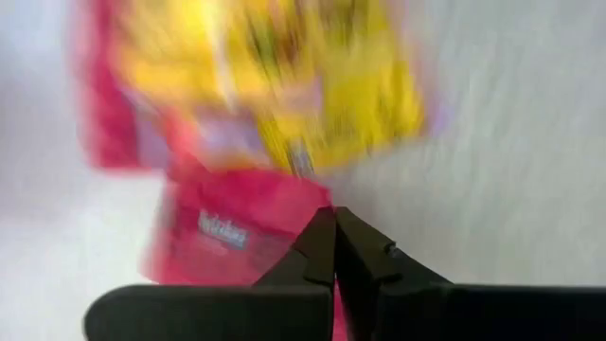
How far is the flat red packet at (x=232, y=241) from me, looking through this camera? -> Roughly 5.6 in.
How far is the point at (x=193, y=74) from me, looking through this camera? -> Roughly 5.4 in.
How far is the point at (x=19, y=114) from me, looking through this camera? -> Roughly 6.1 in.
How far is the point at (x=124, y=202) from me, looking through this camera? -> Roughly 6.0 in.
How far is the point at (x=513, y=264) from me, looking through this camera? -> Roughly 5.5 in.
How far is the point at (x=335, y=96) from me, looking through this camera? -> Roughly 5.3 in.
